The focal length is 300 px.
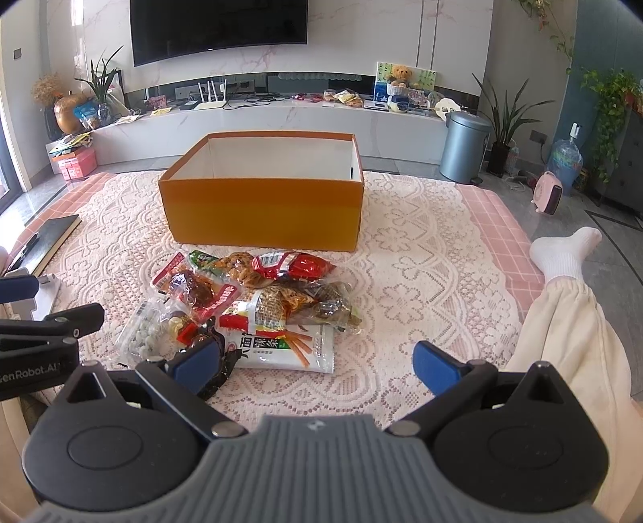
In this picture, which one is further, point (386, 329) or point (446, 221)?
point (446, 221)

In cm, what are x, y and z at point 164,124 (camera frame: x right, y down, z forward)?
(-101.3, -95.2, 159.4)

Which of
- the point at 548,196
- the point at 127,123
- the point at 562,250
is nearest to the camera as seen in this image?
the point at 562,250

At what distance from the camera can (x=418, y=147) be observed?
1689 mm

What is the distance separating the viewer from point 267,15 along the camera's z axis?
126.5 centimetres

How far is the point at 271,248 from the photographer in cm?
45.1

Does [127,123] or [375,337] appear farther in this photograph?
[127,123]

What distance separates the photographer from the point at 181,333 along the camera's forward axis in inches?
11.72

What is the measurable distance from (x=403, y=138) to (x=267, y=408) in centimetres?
176.8

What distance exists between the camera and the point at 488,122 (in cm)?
138.1

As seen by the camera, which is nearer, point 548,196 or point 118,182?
point 118,182

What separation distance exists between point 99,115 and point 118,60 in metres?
0.443

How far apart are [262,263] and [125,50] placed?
228.9 centimetres

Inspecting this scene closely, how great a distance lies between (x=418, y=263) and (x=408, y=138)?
4.946 ft

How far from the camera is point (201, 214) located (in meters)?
0.409

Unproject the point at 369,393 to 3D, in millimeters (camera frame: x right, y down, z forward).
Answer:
(51, 124, 284)

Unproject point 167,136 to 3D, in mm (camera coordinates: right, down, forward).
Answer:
(-1009, -886, 1659)

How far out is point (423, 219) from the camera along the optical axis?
526 millimetres

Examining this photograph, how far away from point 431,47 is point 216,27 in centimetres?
134.5

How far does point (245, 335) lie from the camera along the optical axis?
0.323 m

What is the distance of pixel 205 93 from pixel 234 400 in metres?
2.026

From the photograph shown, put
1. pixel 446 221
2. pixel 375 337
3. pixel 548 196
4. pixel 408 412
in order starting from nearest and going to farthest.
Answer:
pixel 408 412 < pixel 375 337 < pixel 446 221 < pixel 548 196

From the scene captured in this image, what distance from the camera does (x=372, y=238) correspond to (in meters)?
0.479
